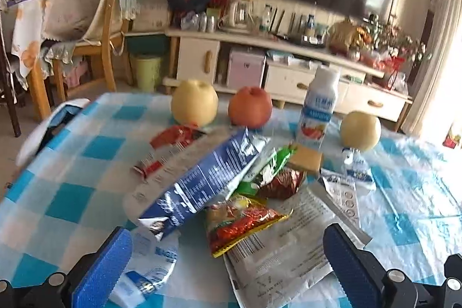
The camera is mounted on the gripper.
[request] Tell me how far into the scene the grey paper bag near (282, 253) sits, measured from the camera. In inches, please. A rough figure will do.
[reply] approx. 8 in
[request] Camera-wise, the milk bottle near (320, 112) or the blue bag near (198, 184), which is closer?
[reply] the blue bag
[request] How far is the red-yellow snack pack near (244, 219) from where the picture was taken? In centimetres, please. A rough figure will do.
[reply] approx. 19 cm
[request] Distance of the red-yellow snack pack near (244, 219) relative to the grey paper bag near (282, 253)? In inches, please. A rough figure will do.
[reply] approx. 2 in
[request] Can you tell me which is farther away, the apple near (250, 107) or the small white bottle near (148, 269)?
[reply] the apple
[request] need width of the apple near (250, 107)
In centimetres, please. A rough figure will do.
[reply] approx. 8 cm
